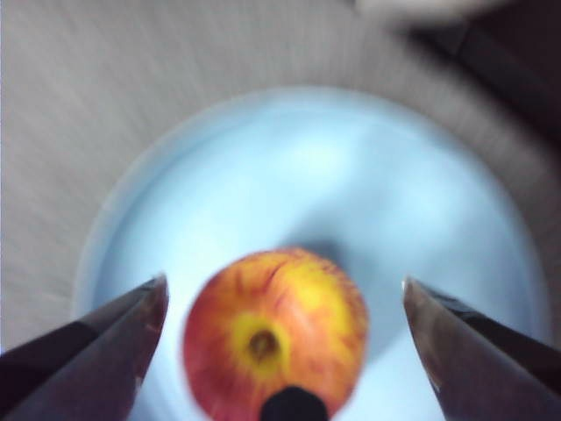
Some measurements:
1. Please compare point (409, 132) and point (21, 217) and say which is nearer to the camera. Tell me briefly.
That would be point (409, 132).
2. What's the z-distance of point (379, 264) from the camera? Give it in inches. Roughly is fine. Tell me briefly.
The depth is 8 inches.
3. For this image, determine the depth of point (3, 139). Give it in inches. Roughly is fine. Tell me briefly.
The depth is 8 inches.
4. is the camera less than 4.7 inches away from point (167, 22)
Reply YES or NO.
NO
5. Let me know the depth of point (337, 146). Give it in inches. Roughly is fine. Tell me briefly.
Estimated at 7 inches.
